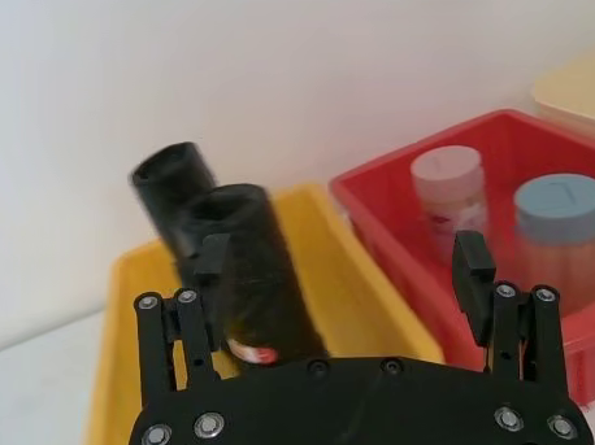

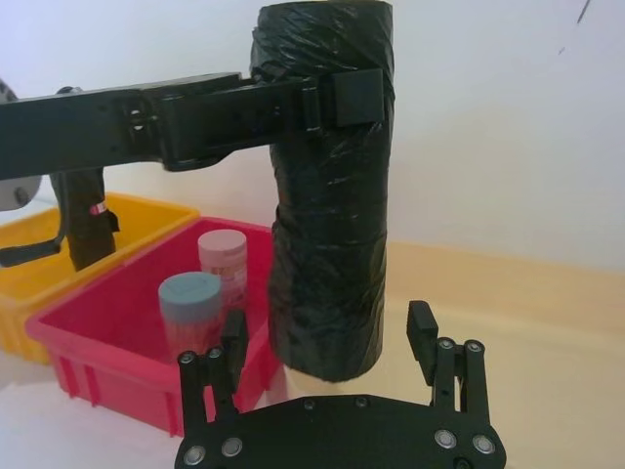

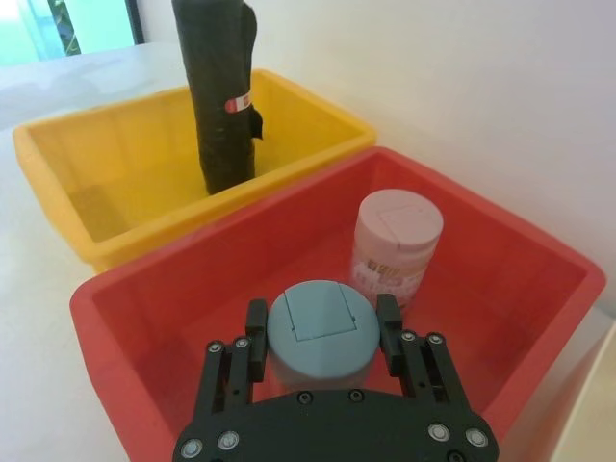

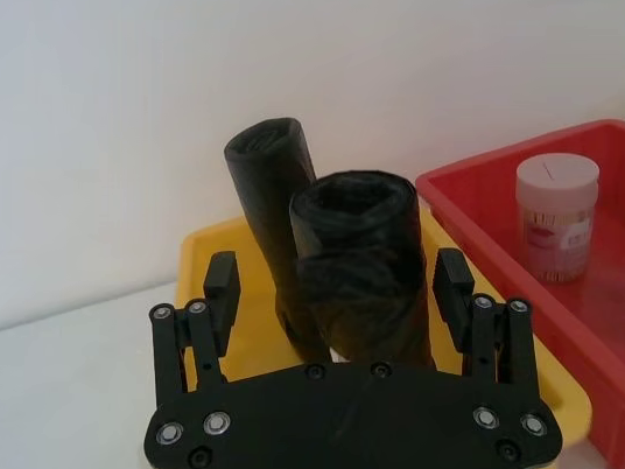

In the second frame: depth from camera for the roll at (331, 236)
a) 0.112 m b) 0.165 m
b
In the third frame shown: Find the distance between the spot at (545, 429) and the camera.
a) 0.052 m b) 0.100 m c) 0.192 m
c
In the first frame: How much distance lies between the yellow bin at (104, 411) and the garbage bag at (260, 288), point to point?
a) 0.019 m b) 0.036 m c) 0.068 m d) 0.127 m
d
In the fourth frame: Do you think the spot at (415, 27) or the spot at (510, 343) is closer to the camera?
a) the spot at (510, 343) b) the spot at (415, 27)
a
